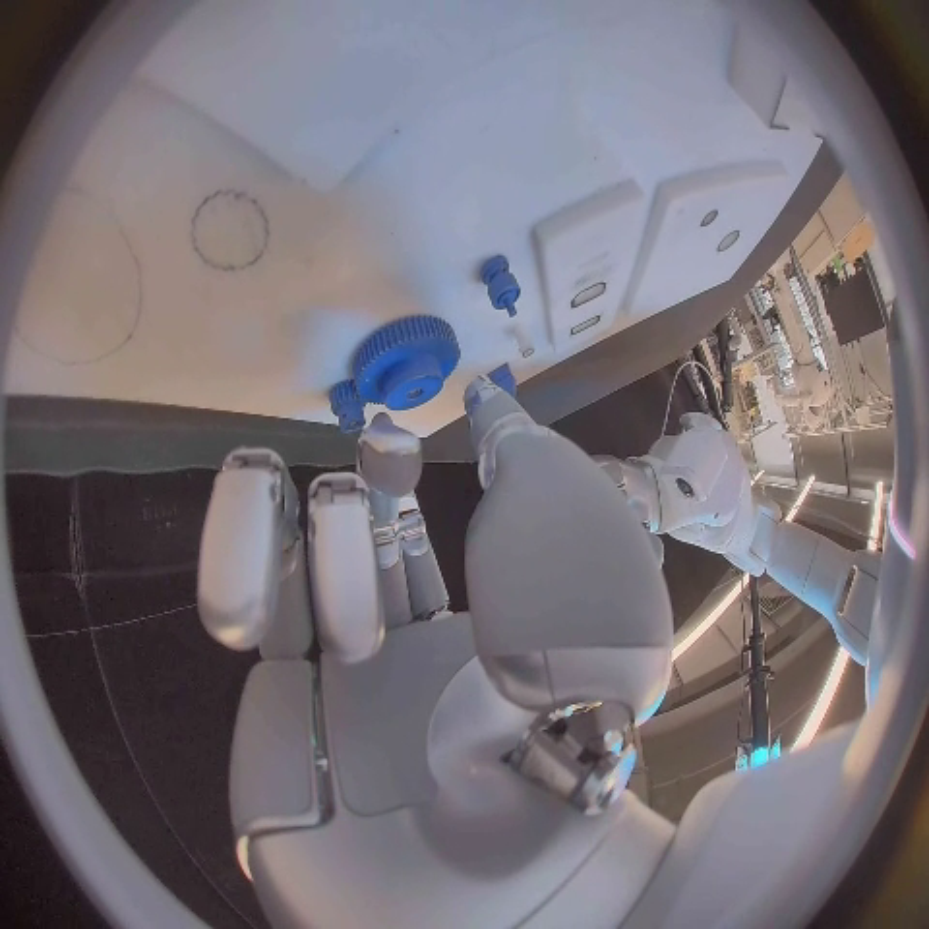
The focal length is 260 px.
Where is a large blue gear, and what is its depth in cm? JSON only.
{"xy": [401, 366], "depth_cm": 12.5}
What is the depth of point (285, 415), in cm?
14.3
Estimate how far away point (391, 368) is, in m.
0.12
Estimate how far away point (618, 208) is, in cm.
7.8
